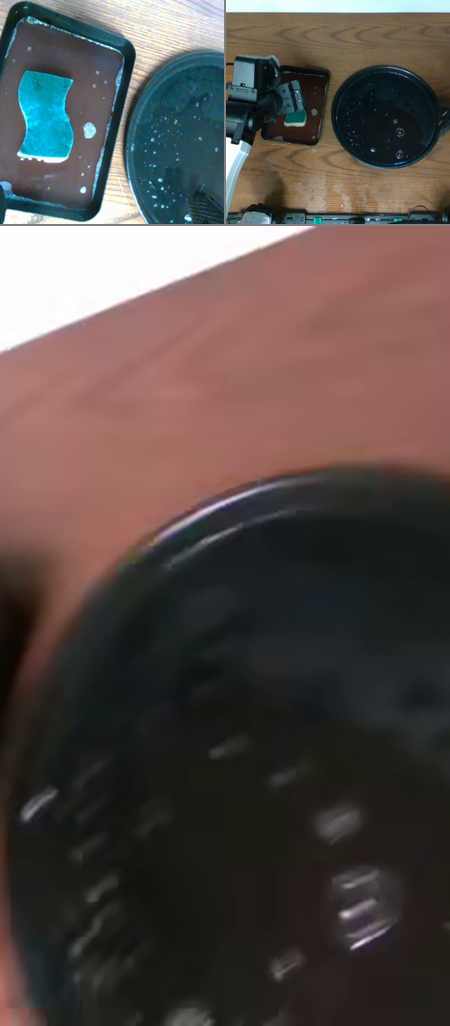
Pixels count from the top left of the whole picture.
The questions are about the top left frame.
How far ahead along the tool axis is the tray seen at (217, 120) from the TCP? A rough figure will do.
approx. 29 cm
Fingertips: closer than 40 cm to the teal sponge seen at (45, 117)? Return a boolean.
true
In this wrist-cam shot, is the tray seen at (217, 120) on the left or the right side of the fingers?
right
